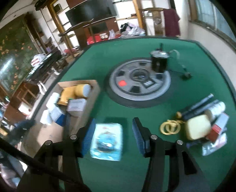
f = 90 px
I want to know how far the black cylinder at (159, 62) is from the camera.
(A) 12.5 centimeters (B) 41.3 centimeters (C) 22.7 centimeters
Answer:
(C) 22.7 centimeters
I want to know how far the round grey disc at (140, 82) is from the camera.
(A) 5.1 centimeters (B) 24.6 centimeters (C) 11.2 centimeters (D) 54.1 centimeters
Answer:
(B) 24.6 centimeters
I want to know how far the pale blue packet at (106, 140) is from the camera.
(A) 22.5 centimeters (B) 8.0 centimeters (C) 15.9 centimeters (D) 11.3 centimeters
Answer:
(C) 15.9 centimeters
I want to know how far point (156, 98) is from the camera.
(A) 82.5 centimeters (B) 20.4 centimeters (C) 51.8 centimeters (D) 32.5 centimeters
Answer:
(B) 20.4 centimeters
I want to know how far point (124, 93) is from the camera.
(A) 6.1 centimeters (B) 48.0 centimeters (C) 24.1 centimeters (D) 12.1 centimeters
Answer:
(C) 24.1 centimeters
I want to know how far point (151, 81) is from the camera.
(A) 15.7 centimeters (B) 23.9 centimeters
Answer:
(B) 23.9 centimeters
